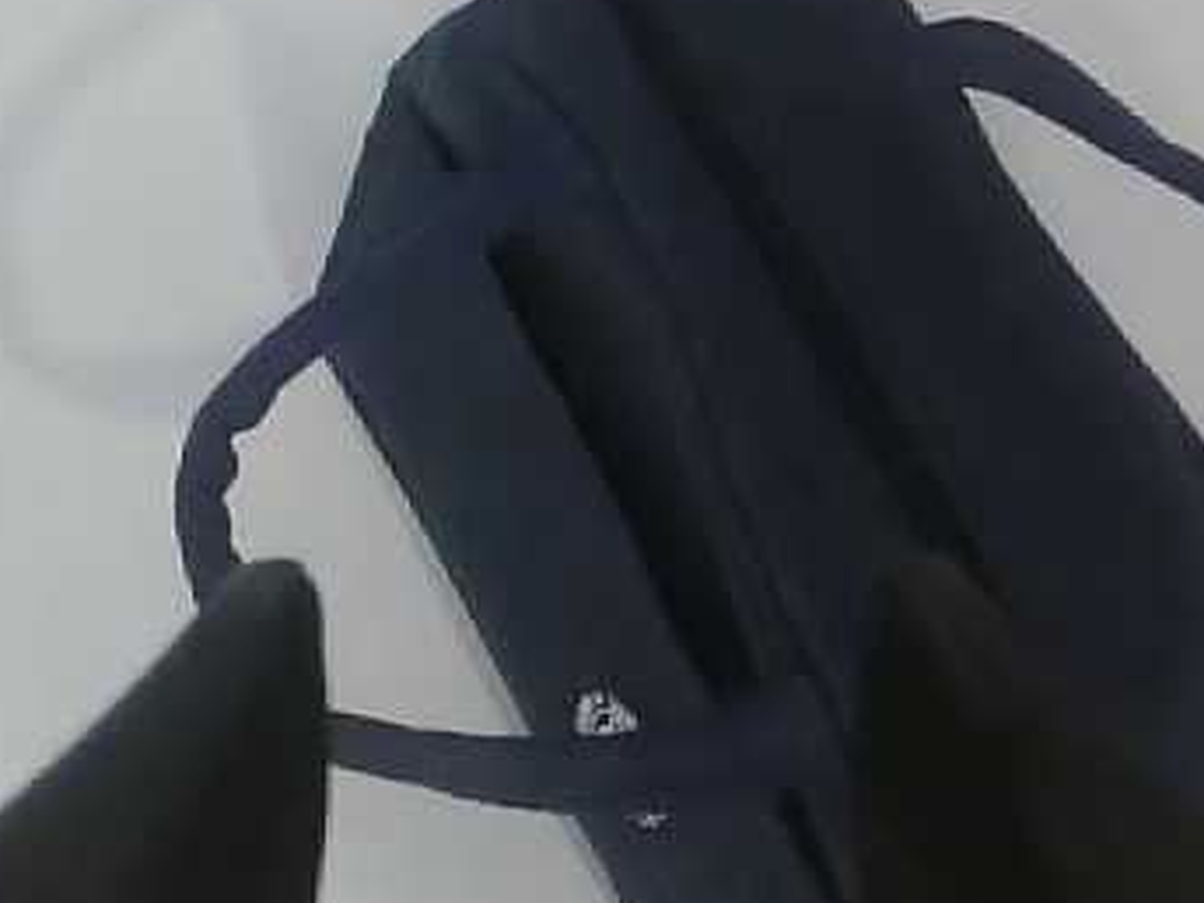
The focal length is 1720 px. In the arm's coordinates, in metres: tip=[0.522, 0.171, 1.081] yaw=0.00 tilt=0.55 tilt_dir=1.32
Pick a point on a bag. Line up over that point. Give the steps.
Bag: pixel (810, 393)
Spot straight below the gripper: (391, 573)
Error right in the image ≈ 0.057 m
Error up in the image ≈ 0.034 m
Image right, in the arm's axes = (cos(yaw), sin(yaw)) = (cos(0.00), sin(0.00)) = (1.000, 0.000)
Image up, in the arm's axes = (-sin(yaw), cos(yaw)) = (0.000, 1.000)
Move = error right · image right + error up · image up = 0.057 · (1.000, 0.000) + 0.034 · (0.000, 1.000) = (0.057, 0.034) m
Target = tip + move = (0.522, 0.171) + (0.057, 0.034) = (0.579, 0.205) m
Distance to move = √(0.057² + 0.034²) = 0.066 m
Lined up to begin with (within 0.02 m)? 0.066 ≥ 0.02, so no
